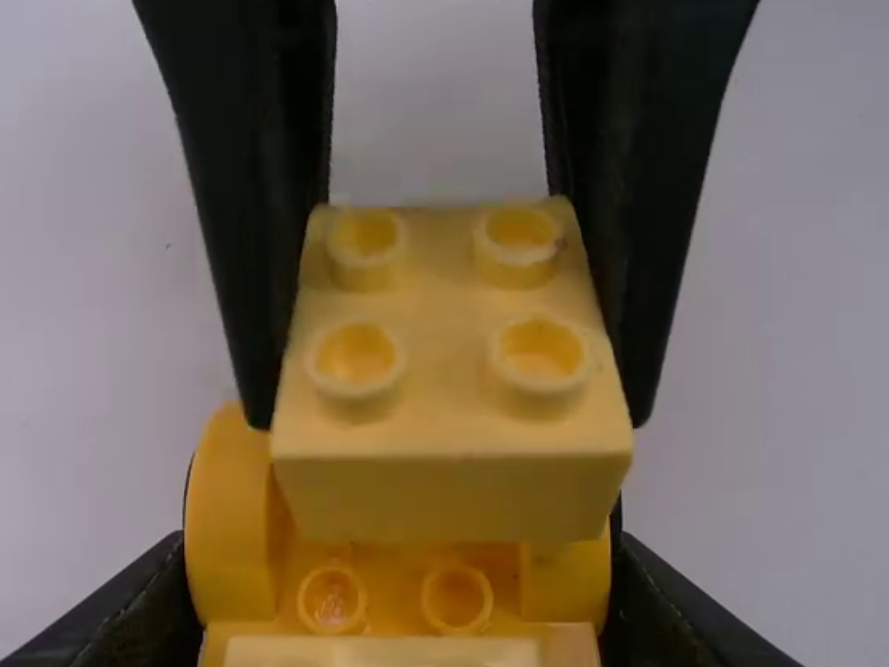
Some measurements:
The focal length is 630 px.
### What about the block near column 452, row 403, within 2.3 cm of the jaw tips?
no

